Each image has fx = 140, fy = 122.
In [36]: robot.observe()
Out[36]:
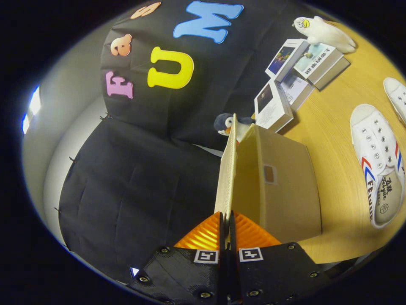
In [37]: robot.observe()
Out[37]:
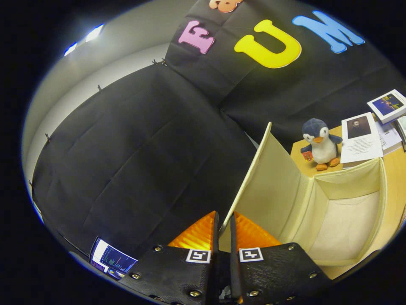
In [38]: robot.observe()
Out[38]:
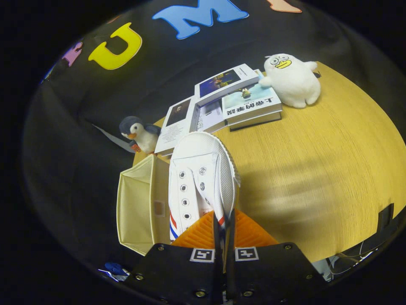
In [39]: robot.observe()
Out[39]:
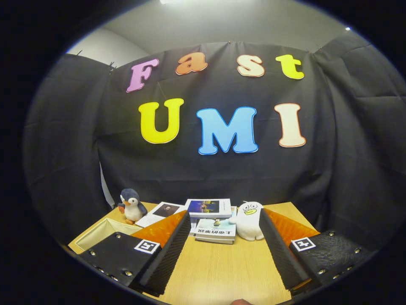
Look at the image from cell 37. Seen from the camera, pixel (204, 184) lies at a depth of 810 mm.
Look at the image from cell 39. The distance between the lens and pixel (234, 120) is 786 mm.
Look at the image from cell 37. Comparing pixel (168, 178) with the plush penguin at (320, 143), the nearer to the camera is the plush penguin at (320, 143).
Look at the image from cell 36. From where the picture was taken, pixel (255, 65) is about 570 mm away.
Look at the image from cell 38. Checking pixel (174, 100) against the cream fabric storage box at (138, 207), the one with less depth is the cream fabric storage box at (138, 207).
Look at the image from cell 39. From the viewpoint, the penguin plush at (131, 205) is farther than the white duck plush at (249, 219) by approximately 132 mm.
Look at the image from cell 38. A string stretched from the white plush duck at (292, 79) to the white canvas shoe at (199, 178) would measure 353 mm.
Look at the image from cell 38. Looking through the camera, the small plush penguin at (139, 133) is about 526 mm away.
